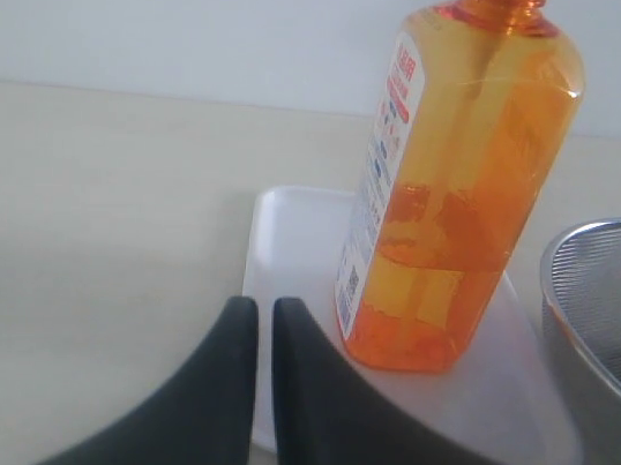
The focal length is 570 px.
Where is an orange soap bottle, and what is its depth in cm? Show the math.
Location: (459, 186)
Opposite edges: (371, 137), (543, 182)
Apparent size = sqrt((543 - 371)**2 + (182 - 137)**2) = 178 px
Actual size ~ 8.0 cm
Depth = focal length * actual size / apparent size = 570 * 8.0 / 178 = 25.6 cm
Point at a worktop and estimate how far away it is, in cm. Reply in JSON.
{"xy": [54, 209], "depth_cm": 44.1}
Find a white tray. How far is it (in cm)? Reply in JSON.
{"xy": [292, 220], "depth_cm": 46.1}
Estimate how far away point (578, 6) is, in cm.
58.8
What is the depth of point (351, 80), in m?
0.628
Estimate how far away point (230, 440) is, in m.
0.064
